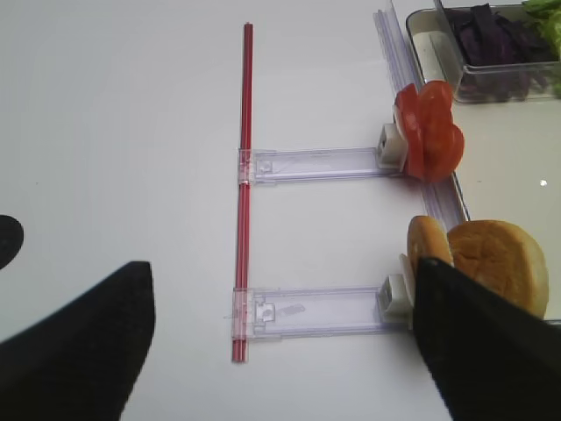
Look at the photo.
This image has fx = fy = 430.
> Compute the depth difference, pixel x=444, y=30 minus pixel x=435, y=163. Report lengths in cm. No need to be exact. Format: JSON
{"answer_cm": 11}
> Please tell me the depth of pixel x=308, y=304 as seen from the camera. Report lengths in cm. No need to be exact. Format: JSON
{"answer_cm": 34}
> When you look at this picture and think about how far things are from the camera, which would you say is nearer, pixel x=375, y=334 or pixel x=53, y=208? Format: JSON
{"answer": "pixel x=375, y=334"}
